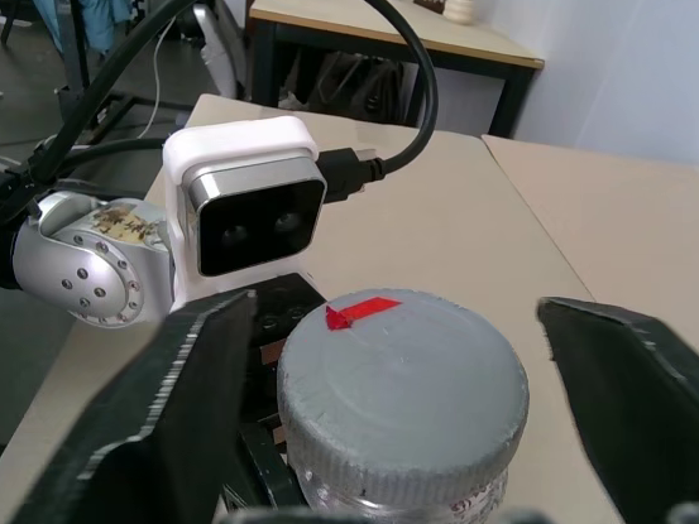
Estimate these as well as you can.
Let me check the distance from the grey lid at x=401, y=369 to the surface at x=269, y=490. A rough figure will do. approx 2 inches
Is the surface at x=526, y=205 farther from the camera than the surface at x=38, y=240, or is it the other way around? The surface at x=526, y=205, it's more distant.
What depth does the camera see the surface at x=298, y=355 at? A rough figure will do. The camera is 4 inches from the surface at x=298, y=355.
Could you estimate how far the grey lid at x=401, y=369 is from the camera? A rough figure will do. It's about 4 inches away.
How far is the surface at x=269, y=490 from where the picture was taken? A rough figure will do. That's 5 inches.
How far are the surface at x=245, y=274 and the surface at x=298, y=355 from each other? A rough figure will do. Around 4 inches, point to point.
Estimate depth: the surface at x=245, y=274. A rough figure will do. I'd say 7 inches.
